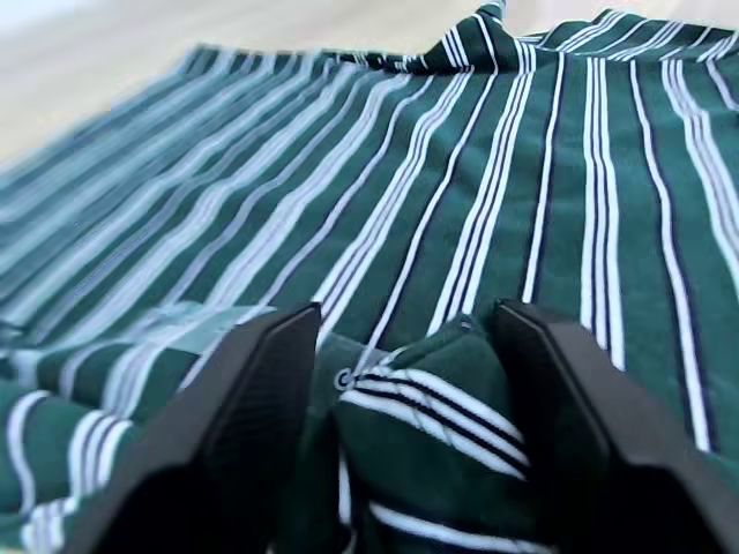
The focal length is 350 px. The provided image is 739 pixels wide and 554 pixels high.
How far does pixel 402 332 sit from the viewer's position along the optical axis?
0.11 metres

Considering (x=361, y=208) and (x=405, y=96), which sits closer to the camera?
(x=361, y=208)

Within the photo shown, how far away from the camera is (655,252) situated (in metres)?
0.12

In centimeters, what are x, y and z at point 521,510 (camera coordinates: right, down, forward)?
(2.7, 3.9, 6.5)

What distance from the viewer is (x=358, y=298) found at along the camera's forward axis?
12.5 cm

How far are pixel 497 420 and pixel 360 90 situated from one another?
0.797 ft

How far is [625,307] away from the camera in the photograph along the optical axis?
11.3cm

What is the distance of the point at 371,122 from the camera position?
0.22 metres

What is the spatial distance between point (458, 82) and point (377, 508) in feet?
0.85

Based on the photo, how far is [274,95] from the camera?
25.7 cm

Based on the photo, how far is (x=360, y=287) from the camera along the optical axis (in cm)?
12.8

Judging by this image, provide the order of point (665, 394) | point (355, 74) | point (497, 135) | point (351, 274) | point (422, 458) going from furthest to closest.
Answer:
point (355, 74), point (497, 135), point (351, 274), point (665, 394), point (422, 458)

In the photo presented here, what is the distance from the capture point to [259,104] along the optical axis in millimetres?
251

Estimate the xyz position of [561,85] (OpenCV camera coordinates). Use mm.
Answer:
(114, -129, 214)

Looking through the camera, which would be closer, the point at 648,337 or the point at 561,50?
the point at 648,337

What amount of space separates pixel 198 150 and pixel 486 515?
0.795ft

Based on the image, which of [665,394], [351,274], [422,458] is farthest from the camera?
[351,274]

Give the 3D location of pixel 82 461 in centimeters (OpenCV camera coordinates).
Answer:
(-7.2, 4.1, 8.6)

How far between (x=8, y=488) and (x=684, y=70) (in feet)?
1.14

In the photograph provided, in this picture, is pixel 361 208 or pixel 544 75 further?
pixel 544 75

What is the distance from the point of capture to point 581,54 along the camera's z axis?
23.4 centimetres

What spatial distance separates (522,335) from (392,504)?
0.04 m

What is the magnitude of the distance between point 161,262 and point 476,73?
23.3 cm
